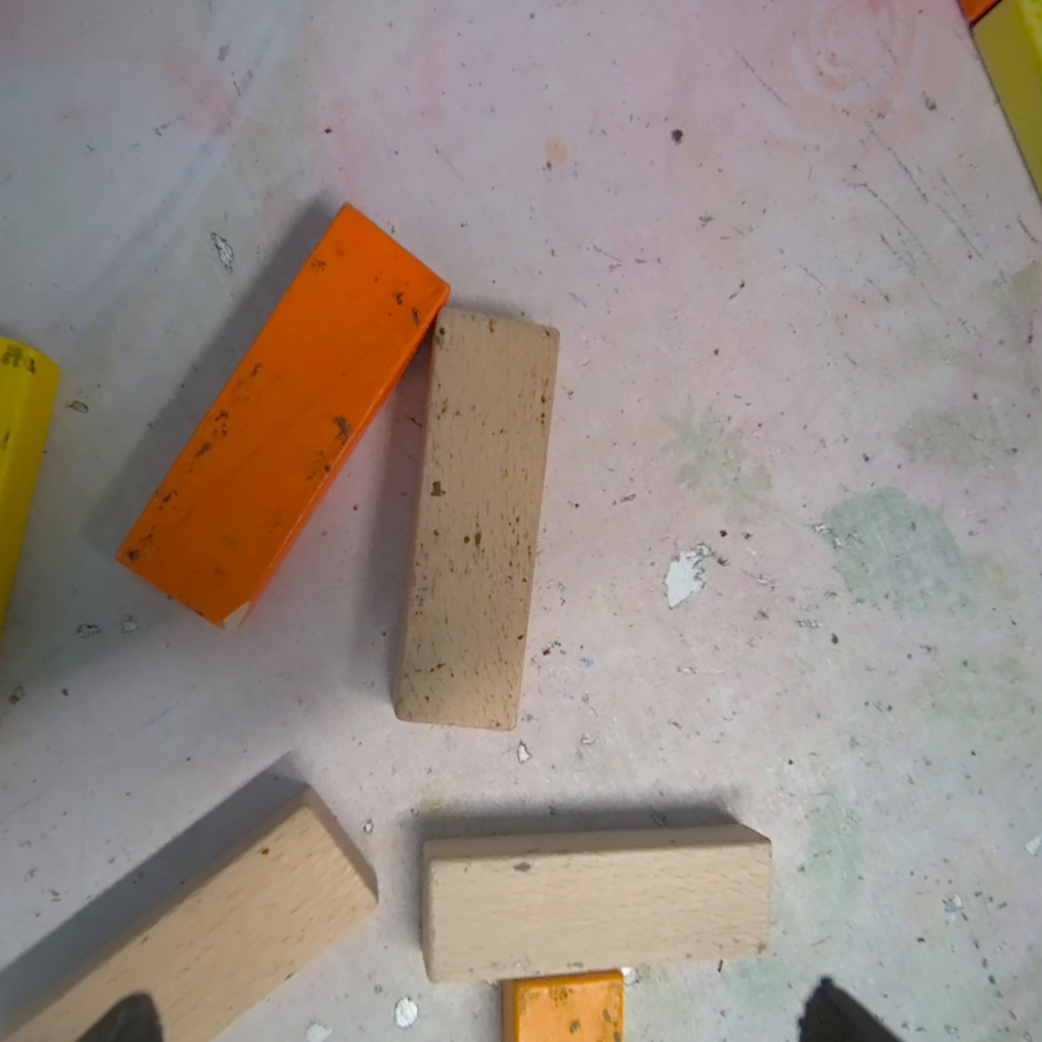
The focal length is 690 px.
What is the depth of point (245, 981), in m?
0.16
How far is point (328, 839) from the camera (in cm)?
15.9
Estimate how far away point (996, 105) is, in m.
0.19
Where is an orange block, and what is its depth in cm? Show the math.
Position in the image: (230, 507)
Endpoints: (172, 596), (401, 248)
Size in the image = √((401 − 172)² + (596 − 248)²) = 417 px
Real size ≈ 8.7 cm
Depth = focal length × real size / size in the image = 690 × 8.7 / 417 = 14.4 cm
